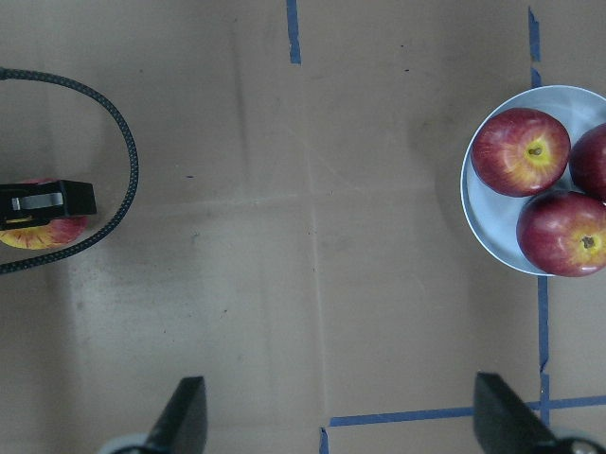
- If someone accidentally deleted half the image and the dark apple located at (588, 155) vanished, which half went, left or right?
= right
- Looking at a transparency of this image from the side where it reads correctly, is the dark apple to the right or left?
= right
